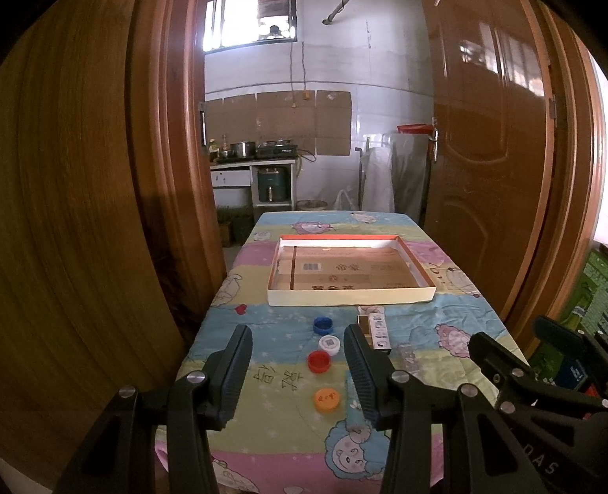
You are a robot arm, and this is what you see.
- range pixel [248, 203] to the caps at [327, 345] (mm): 1986
- depth diff pixel [248, 203] - the caps at [327, 345] (mm): 1836
- farther of pixel [371, 450] and pixel [296, 216]: pixel [296, 216]
- nearer of pixel [365, 284] and pixel [244, 69]: pixel [365, 284]
- pixel [466, 165] vs pixel [357, 93] nearer: pixel [466, 165]
